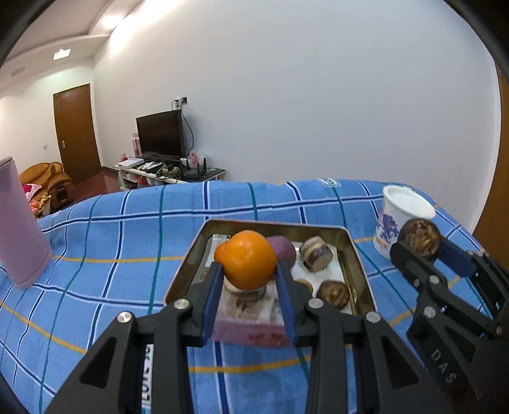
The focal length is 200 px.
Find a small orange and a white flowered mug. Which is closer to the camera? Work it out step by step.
Small orange: at (250, 258), depth ≈ 11.3 cm
White flowered mug: at (403, 204), depth ≈ 22.1 cm
Comparison: 11.3 < 22.1
Closer: small orange
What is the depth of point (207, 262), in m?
0.260
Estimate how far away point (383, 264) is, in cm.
24.3
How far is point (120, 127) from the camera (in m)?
2.295
